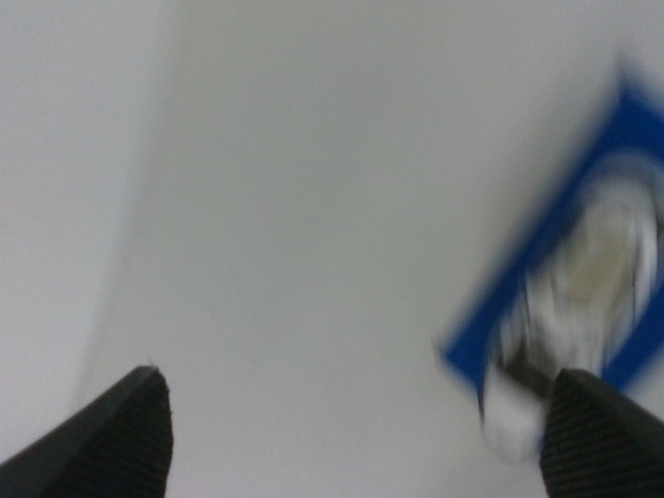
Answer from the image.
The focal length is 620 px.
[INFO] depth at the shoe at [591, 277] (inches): 11.3
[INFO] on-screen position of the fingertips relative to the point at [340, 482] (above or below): above
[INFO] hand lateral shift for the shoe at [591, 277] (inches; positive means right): +4.6
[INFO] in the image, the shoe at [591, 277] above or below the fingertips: above
